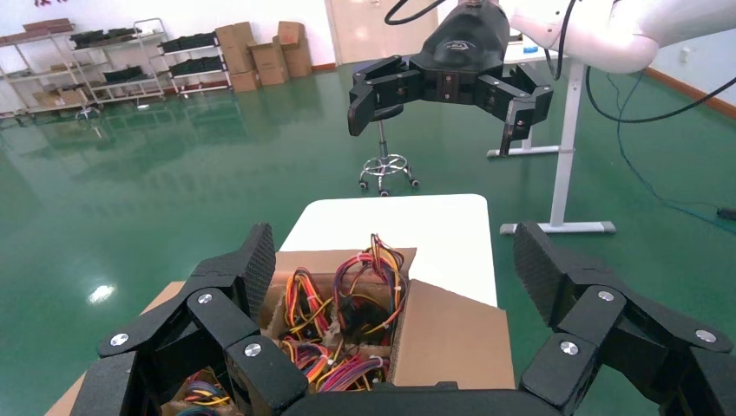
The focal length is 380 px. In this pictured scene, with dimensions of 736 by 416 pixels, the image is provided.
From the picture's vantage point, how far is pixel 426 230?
1010mm

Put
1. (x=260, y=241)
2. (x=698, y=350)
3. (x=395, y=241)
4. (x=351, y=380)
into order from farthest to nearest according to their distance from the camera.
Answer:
1. (x=395, y=241)
2. (x=351, y=380)
3. (x=260, y=241)
4. (x=698, y=350)

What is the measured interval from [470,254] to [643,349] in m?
0.84

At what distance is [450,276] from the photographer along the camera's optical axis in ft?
2.81

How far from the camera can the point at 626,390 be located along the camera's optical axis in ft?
4.03

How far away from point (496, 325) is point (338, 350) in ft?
0.64

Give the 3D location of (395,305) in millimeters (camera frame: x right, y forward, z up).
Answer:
(32, 461, -113)

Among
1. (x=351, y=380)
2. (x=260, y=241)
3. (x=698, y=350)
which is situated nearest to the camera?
(x=698, y=350)

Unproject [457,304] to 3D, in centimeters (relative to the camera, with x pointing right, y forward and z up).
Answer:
(10.9, 46.5, -11.4)

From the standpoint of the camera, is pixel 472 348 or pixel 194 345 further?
pixel 472 348

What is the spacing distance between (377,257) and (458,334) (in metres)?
0.13

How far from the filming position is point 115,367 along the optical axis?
0.273 feet

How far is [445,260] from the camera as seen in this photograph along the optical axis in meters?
0.90

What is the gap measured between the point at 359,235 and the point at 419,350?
631 millimetres

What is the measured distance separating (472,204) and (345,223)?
0.37 meters

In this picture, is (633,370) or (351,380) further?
(351,380)

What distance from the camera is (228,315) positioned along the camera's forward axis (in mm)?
98

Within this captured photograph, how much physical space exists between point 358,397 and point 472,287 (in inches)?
31.22

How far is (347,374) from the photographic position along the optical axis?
361 millimetres

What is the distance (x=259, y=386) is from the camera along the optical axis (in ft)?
0.25

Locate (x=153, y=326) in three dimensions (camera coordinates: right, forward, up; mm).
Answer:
(-56, 97, -30)

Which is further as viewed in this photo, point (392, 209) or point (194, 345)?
point (392, 209)

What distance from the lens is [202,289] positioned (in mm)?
110
